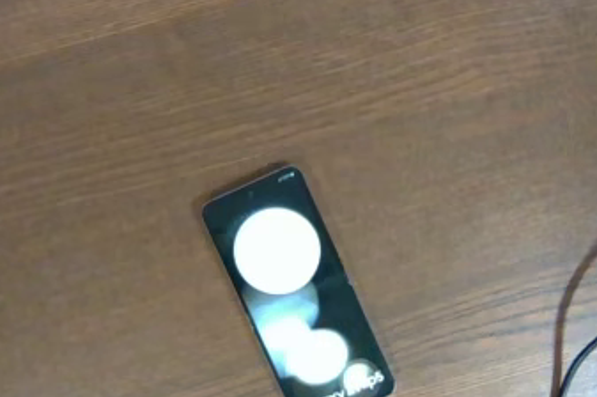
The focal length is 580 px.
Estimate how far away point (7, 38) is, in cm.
38.3
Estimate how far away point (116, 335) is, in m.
0.385
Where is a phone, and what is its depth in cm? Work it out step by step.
Pixel: (266, 225)
Edges: (250, 320), (347, 276)
Span in the image = sqrt((347 - 250)**2 + (320 - 276)**2) = 107 px
True span ~ 7.0 cm
Depth = focal length * true span / span in the image = 580 * 7.0 / 107 = 37.9 cm
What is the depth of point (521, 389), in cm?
38.7
